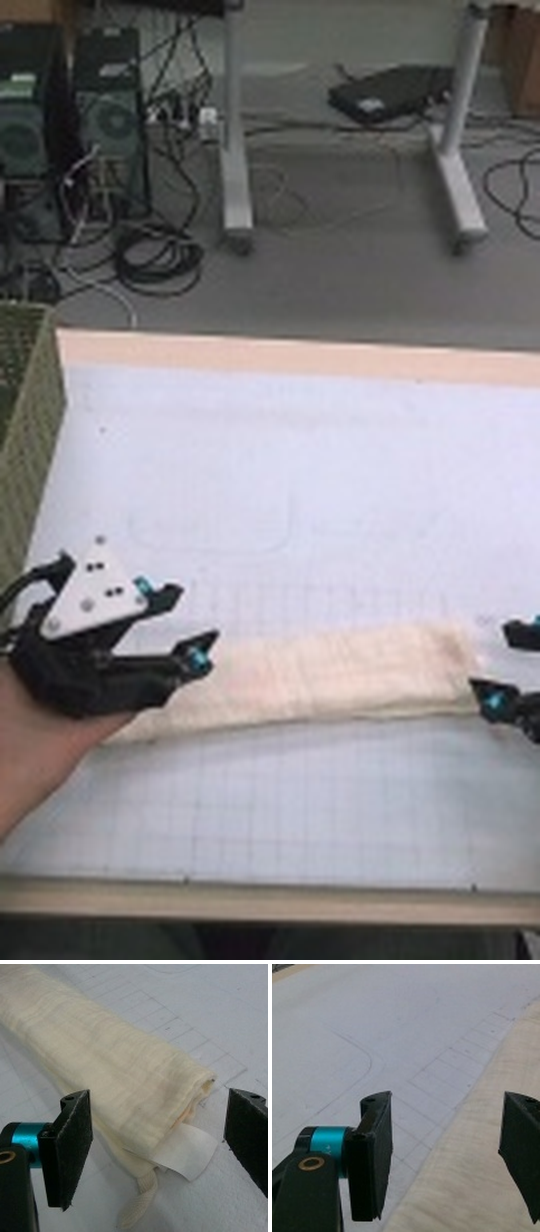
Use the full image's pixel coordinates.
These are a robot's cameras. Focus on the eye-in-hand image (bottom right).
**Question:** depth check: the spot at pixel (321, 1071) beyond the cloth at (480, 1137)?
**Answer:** yes

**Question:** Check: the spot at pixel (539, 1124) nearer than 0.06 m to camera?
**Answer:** no

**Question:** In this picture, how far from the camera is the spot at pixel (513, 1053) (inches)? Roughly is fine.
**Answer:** 9 in

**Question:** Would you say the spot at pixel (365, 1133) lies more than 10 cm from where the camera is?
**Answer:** no

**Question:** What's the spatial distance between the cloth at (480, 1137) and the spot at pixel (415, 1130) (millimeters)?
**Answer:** 47 mm

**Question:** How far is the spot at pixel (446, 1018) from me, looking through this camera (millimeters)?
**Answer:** 305 mm

